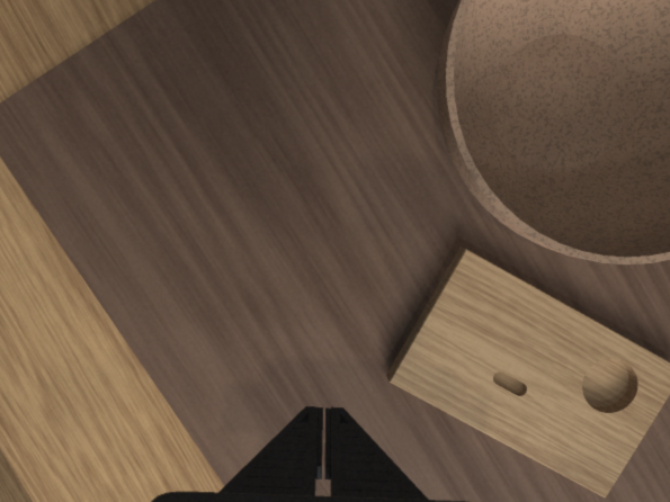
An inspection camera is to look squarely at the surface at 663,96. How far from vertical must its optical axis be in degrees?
34 deg.

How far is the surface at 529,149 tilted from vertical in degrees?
90 deg.

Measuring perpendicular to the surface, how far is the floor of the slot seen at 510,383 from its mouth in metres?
0.004 metres.

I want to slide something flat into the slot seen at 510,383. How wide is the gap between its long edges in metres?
0.007 metres.

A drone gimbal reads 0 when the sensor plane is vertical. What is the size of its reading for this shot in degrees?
83 deg.

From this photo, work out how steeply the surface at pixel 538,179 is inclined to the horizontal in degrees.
31 deg.

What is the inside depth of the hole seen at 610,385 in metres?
0.006 metres.

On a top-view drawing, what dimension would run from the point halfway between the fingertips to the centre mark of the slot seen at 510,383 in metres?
0.089 metres.

